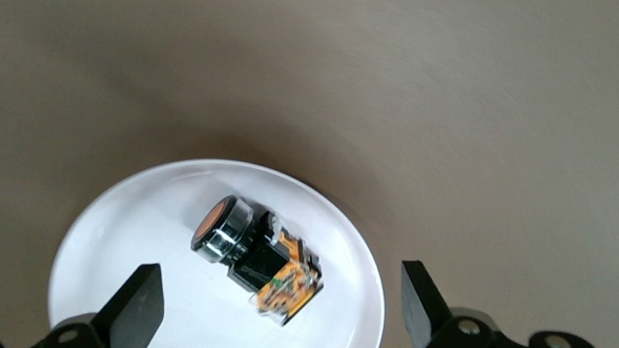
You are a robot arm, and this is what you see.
1. Which is closest to the pincers, the orange switch seen at (255,258) or the small white plate seen at (118,258)?
The orange switch
